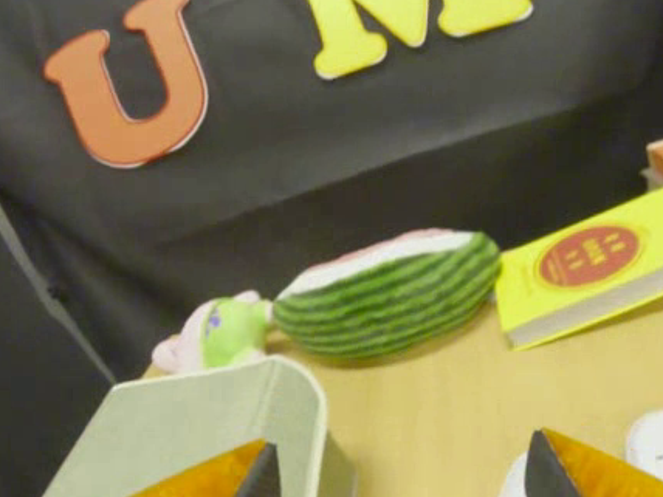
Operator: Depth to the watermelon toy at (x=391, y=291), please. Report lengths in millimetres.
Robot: Estimated at 568 millimetres.
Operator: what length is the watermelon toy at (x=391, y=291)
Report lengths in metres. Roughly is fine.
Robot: Roughly 0.29 metres at its longest.
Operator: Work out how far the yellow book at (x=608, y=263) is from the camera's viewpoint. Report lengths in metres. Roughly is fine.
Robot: 0.56 metres from the camera.
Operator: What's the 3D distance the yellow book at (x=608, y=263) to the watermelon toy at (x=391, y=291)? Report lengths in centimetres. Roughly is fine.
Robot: The distance is about 26 centimetres.
